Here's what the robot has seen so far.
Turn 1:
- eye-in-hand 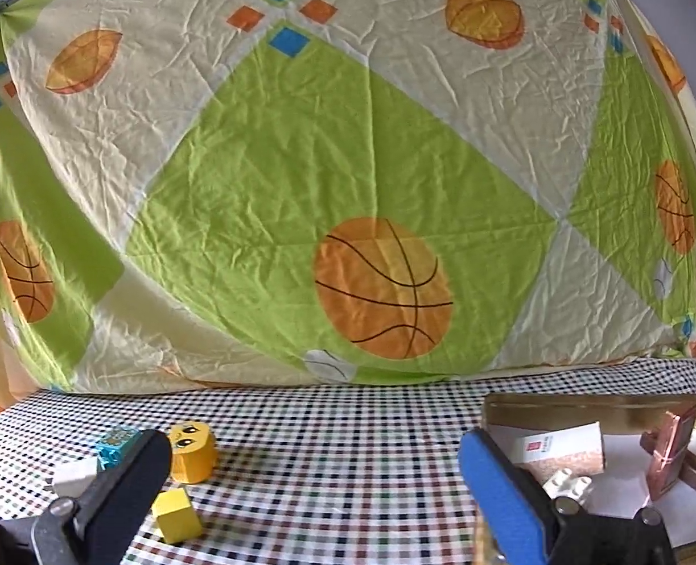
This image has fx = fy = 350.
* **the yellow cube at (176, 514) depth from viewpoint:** 17.0 cm
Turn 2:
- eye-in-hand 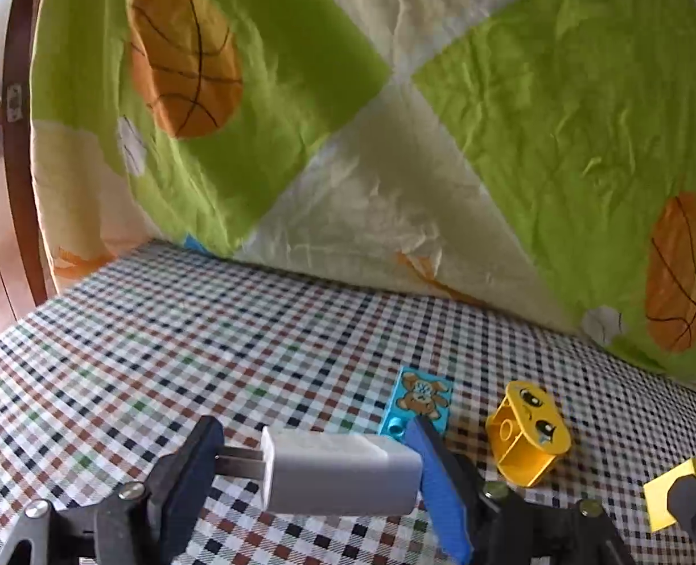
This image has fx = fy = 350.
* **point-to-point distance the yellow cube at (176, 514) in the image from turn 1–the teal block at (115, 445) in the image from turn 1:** 11.9 cm
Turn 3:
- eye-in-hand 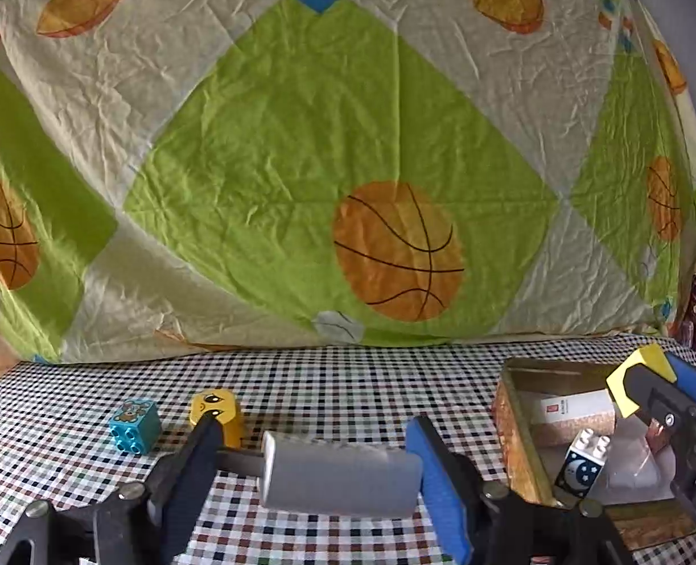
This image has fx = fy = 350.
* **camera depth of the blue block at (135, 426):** 22.3 cm
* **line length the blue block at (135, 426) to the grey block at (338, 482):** 22.7 cm
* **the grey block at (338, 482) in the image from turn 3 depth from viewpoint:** 8.2 cm
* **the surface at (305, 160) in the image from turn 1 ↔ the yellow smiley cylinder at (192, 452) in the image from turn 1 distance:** 30.8 cm
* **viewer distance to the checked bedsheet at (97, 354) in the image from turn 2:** 19.7 cm
